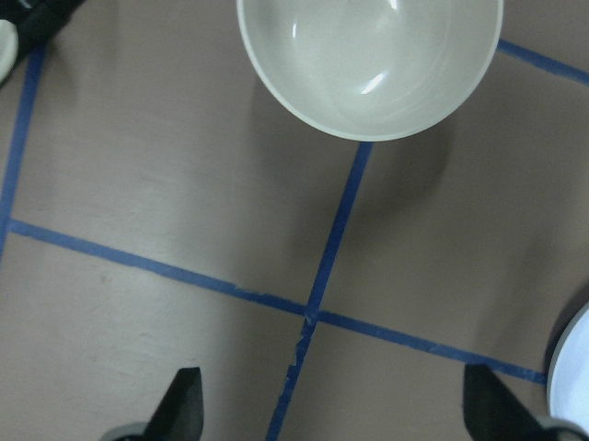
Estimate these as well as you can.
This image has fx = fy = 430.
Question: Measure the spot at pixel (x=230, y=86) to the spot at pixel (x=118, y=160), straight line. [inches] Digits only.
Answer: 3.8

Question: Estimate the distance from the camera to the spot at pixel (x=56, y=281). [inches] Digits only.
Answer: 12.6

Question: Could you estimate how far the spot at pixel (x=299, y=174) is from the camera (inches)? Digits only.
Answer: 12.6

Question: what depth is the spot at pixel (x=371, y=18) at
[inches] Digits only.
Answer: 11.8

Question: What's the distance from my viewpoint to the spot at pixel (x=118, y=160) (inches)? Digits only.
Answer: 12.2

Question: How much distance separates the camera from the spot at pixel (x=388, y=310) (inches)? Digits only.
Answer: 13.4

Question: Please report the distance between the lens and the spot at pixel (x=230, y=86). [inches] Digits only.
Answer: 12.1

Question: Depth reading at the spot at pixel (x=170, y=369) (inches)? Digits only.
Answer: 13.2

